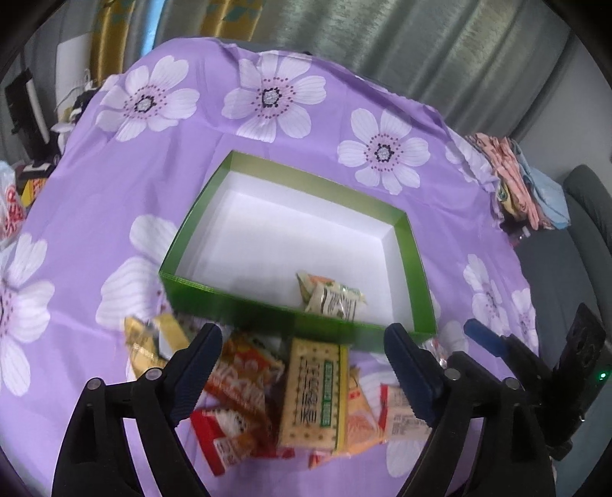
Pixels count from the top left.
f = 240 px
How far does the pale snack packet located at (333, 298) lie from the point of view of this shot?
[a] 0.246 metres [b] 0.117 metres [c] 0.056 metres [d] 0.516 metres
a
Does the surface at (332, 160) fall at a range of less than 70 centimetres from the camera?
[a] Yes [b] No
a
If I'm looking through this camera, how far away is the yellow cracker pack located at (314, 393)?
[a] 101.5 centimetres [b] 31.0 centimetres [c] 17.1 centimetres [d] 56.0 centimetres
c
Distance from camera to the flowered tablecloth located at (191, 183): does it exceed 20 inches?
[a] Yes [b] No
b
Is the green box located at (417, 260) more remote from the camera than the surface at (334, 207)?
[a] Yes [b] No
b
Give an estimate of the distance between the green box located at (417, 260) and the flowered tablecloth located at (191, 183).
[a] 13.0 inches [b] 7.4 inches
a
